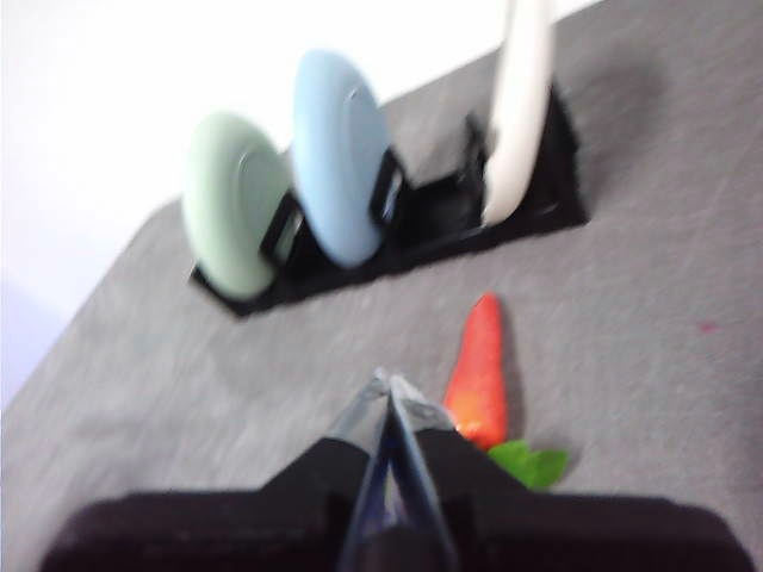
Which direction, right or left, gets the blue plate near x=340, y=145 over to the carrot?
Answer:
right
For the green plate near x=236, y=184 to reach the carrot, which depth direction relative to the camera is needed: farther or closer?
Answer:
closer
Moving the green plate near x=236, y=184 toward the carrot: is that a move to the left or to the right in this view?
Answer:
right
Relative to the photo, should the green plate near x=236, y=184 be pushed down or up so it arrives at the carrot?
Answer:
down
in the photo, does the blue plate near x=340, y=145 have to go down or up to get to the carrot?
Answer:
down
